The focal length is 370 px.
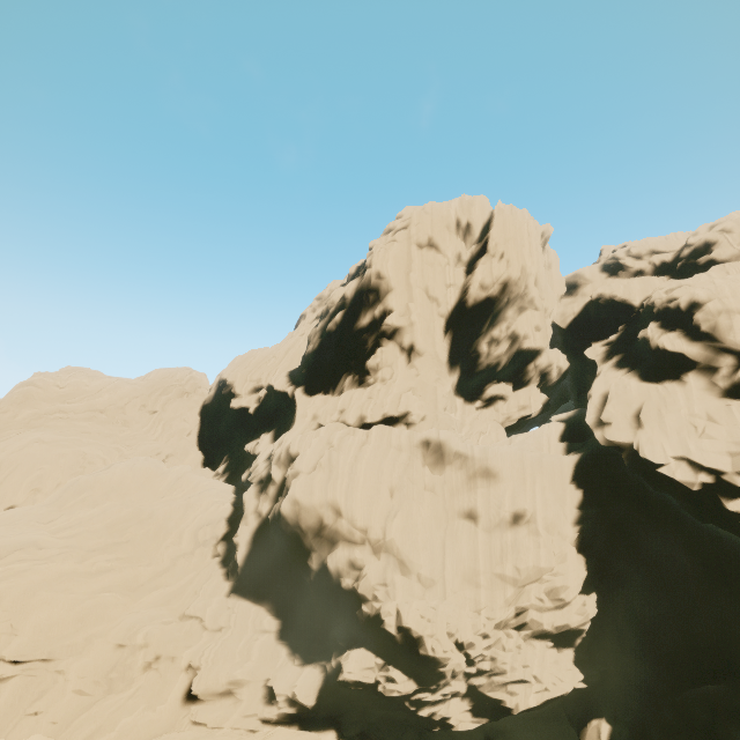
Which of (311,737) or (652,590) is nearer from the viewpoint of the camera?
(311,737)

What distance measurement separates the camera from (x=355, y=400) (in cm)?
2778

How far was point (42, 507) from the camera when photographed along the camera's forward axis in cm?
2833

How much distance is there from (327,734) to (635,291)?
139ft

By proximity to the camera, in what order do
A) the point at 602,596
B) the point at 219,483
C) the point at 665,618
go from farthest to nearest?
the point at 219,483, the point at 602,596, the point at 665,618

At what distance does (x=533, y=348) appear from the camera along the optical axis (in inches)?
1400

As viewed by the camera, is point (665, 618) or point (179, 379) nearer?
point (665, 618)

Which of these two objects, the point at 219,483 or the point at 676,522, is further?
the point at 219,483

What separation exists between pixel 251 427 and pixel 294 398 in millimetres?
10089

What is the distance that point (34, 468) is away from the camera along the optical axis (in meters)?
32.5

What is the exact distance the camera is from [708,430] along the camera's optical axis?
764 inches

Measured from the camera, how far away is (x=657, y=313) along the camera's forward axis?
3039cm

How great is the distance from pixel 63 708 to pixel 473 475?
26.2m

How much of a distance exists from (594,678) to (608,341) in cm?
2743

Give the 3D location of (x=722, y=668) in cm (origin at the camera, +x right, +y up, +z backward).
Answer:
(1485, -1260, -1560)

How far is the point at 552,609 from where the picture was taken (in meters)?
19.7

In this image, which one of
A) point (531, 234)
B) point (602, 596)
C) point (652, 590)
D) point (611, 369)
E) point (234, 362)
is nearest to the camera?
point (652, 590)

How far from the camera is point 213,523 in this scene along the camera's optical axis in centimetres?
3062

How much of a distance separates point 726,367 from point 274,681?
32828mm

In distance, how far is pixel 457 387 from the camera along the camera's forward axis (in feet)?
115

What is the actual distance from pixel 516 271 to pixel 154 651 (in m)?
36.2

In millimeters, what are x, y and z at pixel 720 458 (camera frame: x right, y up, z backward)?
(16761, -4225, -17672)

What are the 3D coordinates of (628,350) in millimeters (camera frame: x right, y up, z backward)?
(21957, 1621, -31438)
